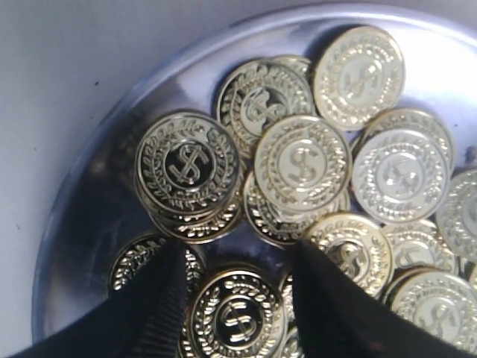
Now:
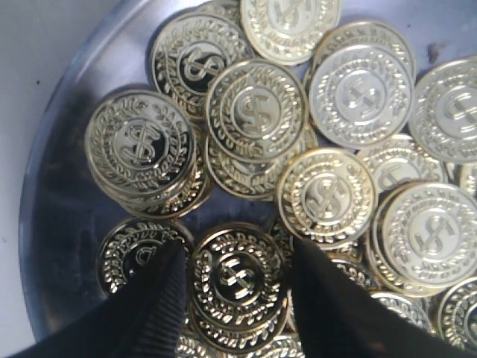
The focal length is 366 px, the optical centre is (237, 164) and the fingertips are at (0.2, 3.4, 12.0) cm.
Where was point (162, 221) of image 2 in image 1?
[184, 243]
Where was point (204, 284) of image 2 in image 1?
[206, 316]
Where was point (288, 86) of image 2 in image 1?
[338, 149]
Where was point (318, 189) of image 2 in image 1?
[341, 252]
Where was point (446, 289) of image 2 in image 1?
out of view
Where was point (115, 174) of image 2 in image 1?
[157, 186]
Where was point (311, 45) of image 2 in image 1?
[366, 118]
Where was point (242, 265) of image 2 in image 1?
[247, 311]
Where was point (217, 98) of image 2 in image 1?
[271, 142]
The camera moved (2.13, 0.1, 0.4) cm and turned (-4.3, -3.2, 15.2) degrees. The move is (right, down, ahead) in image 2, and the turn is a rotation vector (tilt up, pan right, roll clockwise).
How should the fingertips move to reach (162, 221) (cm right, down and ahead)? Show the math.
Match in image 1: (184, 243)
Lens distortion: small
Corrected for the turn = (184, 243) rotated by (4.3, 3.2, -15.2) degrees = (224, 223)
Disparity in x = 224 - 162 = 62 px
Pixels from centre = 224 - 237 = -13 px
Depth = (focal length * move right - pixels from centre * move ahead) / disparity = (366 * 2.13 - (-13) * 0.4) / 62 = (779.58 - (-5.2)) / 62 = 784.78 / 62 = 12.7 cm
Right of the camera = (x - centre x) * depth / focal length = (162 - 237) * 12.7 / 366 = -2.6 cm
Down from the camera = (y - centre y) * depth / focal length = (221 - 164) * 12.7 / 366 = 2.0 cm
Offset = (right, down, depth) - fingertips = (-2.6, 2.0, 12.7) - (0.2, 3.4, 12.0) = (-2.8, -1.4, 0.7) cm
Is that point where the fingertips would close? maybe
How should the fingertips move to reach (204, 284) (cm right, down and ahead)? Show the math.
Match in image 1: (206, 316)
Lens distortion: small
Corrected for the turn = (206, 316) rotated by (4.3, 3.2, -15.2) degrees = (263, 285)
Disparity in x = 263 - 204 = 59 px
Pixels from centre = 263 - 237 = 26 px
Depth = (focal length * move right - pixels from centre * move ahead) / disparity = (366 * 2.13 - 26 * 0.4) / 59 = (779.58 - 10.4) / 59 = 769.18 / 59 = 13.0 cm
Right of the camera = (x - centre x) * depth / focal length = (204 - 237) * 13.0 / 366 = -1.2 cm
Down from the camera = (y - centre y) * depth / focal length = (284 - 164) * 13.0 / 366 = 4.3 cm
Offset = (right, down, depth) - fingertips = (-1.2, 4.3, 13.0) - (0.2, 3.4, 12.0) = (-1.4, 0.9, 1.0) cm
Is that point where the fingertips would close? maybe
